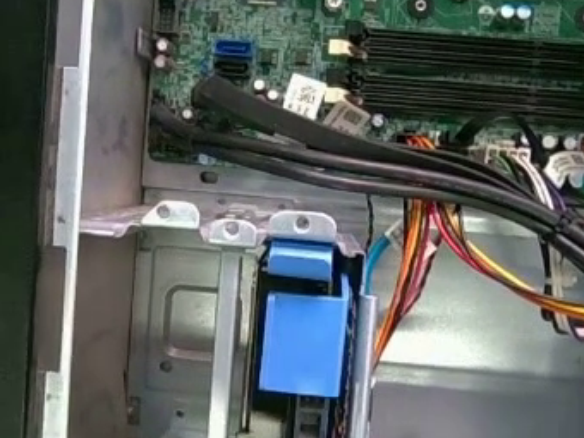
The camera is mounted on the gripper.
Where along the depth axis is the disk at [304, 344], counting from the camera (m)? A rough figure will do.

0.18

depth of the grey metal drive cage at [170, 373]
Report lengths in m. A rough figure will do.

0.33

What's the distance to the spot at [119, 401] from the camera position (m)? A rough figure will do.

0.31

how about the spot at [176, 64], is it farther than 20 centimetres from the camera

Yep.

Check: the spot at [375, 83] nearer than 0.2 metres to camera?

Nope.

